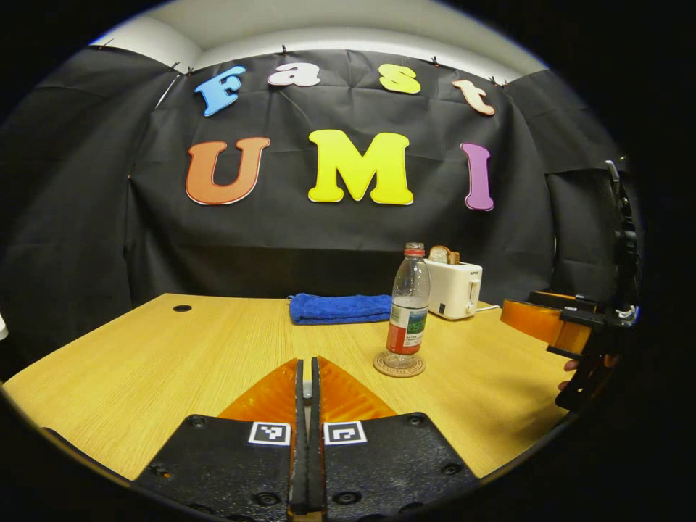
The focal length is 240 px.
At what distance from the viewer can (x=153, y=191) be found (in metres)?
0.592

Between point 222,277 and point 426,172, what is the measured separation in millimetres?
818

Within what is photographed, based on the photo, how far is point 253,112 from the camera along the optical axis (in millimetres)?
671

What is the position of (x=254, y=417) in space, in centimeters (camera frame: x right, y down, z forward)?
(-3.7, 7.7, 7.2)

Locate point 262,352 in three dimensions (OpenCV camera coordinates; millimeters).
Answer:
(-145, 183, 355)

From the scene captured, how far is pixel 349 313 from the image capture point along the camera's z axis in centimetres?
54.6

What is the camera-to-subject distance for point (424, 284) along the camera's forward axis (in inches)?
12.48

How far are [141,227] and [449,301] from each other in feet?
3.516

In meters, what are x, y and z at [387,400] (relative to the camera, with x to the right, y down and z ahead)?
(0.060, 0.205, 0.250)

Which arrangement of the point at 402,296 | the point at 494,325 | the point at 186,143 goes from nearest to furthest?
the point at 402,296
the point at 494,325
the point at 186,143

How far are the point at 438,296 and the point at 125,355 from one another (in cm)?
72.8

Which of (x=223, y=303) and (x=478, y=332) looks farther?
(x=223, y=303)

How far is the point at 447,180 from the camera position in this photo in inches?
29.04

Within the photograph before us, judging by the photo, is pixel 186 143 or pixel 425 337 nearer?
pixel 425 337

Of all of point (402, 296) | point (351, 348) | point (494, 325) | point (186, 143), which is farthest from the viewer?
point (186, 143)

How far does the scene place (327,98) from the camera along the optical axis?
27.19 inches

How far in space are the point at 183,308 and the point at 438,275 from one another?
71.4 cm

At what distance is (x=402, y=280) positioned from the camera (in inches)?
12.64

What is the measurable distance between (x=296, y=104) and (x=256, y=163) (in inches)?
13.03

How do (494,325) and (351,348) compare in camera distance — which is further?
(494,325)

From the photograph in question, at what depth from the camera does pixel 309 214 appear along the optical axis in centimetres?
70.8

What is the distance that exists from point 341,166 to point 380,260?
0.375 meters

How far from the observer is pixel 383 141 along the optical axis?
0.715 m
